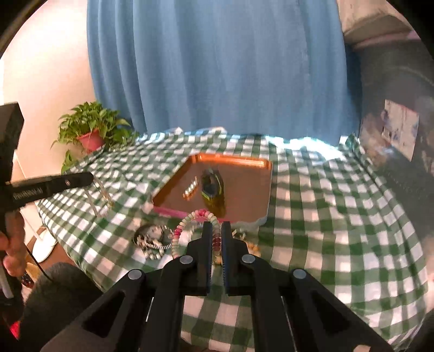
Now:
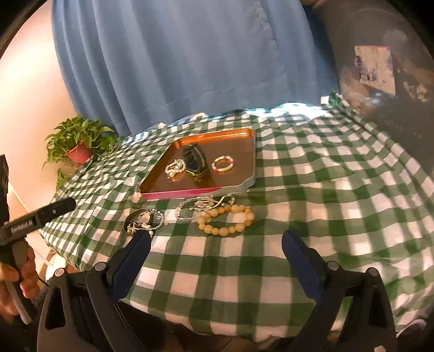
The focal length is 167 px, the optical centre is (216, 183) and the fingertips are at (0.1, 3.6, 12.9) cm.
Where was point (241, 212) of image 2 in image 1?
[250, 249]
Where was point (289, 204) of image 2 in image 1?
[293, 250]
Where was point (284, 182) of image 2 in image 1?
[292, 226]
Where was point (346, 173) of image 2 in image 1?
[347, 227]
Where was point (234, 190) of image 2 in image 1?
[246, 226]
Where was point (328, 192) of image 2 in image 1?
[328, 243]
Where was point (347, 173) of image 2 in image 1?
[348, 228]
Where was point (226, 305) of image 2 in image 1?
[225, 328]
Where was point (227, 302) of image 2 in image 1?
[226, 325]
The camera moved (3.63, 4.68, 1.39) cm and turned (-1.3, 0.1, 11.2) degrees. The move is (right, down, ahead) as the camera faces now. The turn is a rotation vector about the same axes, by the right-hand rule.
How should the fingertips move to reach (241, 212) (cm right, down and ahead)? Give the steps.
In image 1: (250, 249)
Lens distortion: too large to triangulate
Estimated depth ≈ 24.4 cm
Right of the camera ≈ 3.8 cm
Down from the camera ≈ 4.3 cm
Offset = (right, down, depth) - fingertips = (3.8, 4.3, 24.4) - (0.1, 3.6, 12.9) = (3.7, 0.7, 11.5) cm
Between the fingers? no
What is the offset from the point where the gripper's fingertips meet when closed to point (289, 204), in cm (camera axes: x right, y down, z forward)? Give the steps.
In image 1: (293, 250)
Lens distortion: too large to triangulate
Estimated depth ≈ 22.1 cm
Right of the camera ≈ 10.5 cm
Down from the camera ≈ 3.0 cm
Offset = (right, down, depth) - fingertips = (10.5, 3.0, 22.1) - (0.1, 3.6, 12.9) = (10.4, -0.6, 9.2) cm
Between the fingers? no
